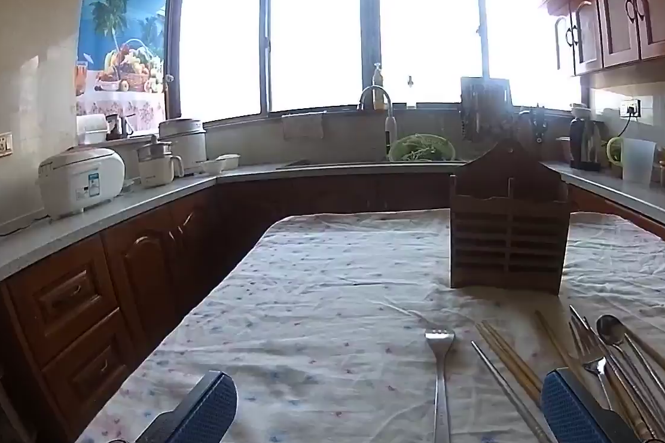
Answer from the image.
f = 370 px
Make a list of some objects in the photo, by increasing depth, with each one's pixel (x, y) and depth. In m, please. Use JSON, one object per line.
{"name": "wooden chopstick", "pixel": [630, 412], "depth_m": 0.221}
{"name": "wooden chopstick", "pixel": [527, 379], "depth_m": 0.279}
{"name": "silver fork", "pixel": [591, 356], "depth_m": 0.295}
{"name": "brown wooden utensil holder", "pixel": [510, 211], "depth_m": 0.409}
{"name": "white rice cooker", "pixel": [186, 136], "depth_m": 1.585}
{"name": "green vegetable basket", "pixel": [415, 147], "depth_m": 1.668}

